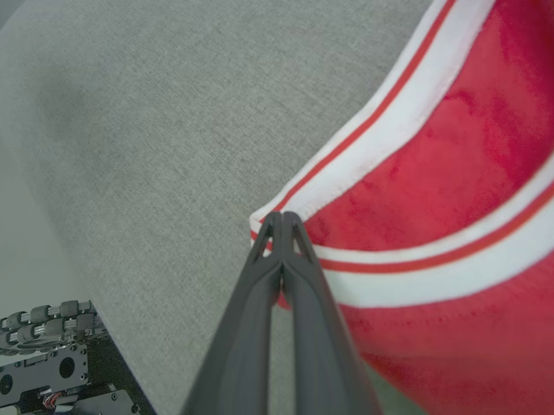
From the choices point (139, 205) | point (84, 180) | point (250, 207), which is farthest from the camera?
point (84, 180)

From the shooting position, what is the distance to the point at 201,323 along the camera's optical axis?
0.138 meters

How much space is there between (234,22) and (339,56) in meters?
0.081

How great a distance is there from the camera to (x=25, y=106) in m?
0.240

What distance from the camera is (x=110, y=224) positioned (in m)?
0.174

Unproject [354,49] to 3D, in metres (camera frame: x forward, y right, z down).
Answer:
(0.153, 0.043, -0.088)

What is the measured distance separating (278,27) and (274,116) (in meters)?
0.066

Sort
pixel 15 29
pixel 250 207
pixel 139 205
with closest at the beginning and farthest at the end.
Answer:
1. pixel 250 207
2. pixel 139 205
3. pixel 15 29

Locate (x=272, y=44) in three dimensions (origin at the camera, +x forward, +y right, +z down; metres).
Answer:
(0.170, -0.003, -0.100)

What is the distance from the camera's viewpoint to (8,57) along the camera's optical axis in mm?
271

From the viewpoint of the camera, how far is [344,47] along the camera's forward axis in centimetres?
15.5

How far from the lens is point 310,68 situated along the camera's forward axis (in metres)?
0.157

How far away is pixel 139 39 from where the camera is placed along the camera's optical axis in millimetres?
209

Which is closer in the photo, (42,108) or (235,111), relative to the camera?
(235,111)

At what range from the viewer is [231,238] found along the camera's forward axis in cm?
14.3

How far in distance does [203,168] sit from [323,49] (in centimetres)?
9.7

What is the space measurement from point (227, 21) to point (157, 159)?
0.345 ft

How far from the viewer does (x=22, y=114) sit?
0.785ft

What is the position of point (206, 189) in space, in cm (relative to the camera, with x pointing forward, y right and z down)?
(15.5, -3.9, -1.0)

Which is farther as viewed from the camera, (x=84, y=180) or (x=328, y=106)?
(x=84, y=180)

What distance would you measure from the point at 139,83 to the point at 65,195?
9.4cm

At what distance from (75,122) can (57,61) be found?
77 millimetres

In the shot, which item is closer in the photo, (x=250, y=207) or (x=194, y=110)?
(x=250, y=207)
